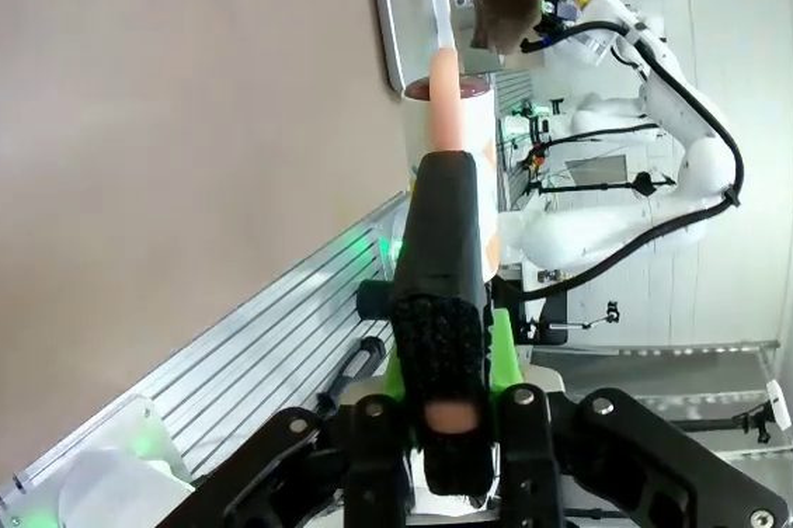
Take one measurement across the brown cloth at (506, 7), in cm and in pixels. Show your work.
Actual size ≈ 10.9 cm
Endpoints: (475, 10), (540, 5)
Size in the image = √((540 − 475)² + (10 − 5)²) = 65 px
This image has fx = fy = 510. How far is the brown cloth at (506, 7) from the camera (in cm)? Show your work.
Distance = focal length × actual size ÷ size in the image = 510 × 10.9 ÷ 65 = 85.5 cm
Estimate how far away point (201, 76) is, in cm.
40.1
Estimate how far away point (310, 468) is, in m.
0.097
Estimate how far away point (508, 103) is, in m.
2.452
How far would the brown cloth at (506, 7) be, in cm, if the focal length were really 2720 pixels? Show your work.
Distance = focal length × actual size ÷ size in the image = 2720 × 10.9 ÷ 65 = 456.1 cm
